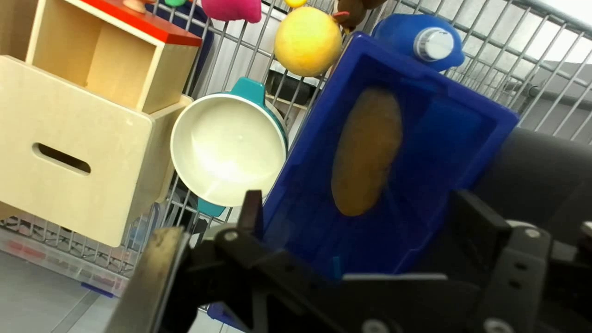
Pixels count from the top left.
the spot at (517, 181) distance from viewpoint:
25.1 centimeters
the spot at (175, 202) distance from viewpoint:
46.5 centimeters
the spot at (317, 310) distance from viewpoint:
7.5 centimeters
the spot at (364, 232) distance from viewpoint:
41.5 centimeters
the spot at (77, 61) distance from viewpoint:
36.5 centimeters
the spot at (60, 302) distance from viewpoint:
105.8 centimeters
